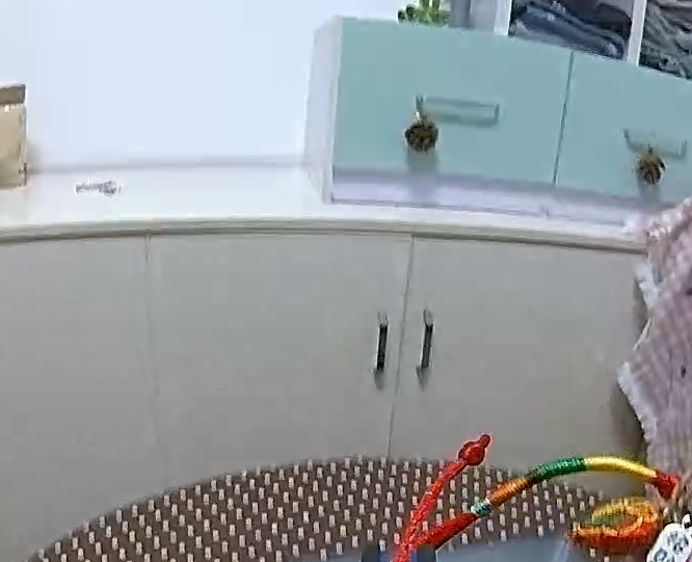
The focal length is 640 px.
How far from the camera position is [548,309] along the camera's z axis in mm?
978

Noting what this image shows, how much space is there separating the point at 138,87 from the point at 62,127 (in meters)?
0.173

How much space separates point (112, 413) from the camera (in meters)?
0.920

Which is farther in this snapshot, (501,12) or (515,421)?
(515,421)

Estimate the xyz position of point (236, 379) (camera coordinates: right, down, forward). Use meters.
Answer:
(-0.162, 0.142, 0.935)

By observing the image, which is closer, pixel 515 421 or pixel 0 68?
pixel 515 421

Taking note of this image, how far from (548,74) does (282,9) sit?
1.800ft

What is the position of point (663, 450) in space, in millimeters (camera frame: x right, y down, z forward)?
(533, 269, 961)

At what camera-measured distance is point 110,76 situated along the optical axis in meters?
1.193

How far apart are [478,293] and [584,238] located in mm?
190

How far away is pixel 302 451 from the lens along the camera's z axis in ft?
3.245

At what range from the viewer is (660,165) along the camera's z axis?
1.010 m

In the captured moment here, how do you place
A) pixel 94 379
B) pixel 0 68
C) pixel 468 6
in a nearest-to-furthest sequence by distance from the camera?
pixel 94 379
pixel 468 6
pixel 0 68

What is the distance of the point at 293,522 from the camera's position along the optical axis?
0.381 m

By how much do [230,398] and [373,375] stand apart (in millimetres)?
219

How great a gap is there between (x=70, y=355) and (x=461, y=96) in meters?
0.694

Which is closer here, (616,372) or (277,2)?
(616,372)

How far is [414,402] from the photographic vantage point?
3.259 feet

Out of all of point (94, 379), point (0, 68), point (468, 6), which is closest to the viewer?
point (94, 379)

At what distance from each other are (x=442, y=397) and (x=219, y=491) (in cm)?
63.9

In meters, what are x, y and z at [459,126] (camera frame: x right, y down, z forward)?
(0.170, -0.243, 0.968)

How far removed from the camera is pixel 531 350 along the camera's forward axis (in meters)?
0.996

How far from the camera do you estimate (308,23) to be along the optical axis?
4.023 feet
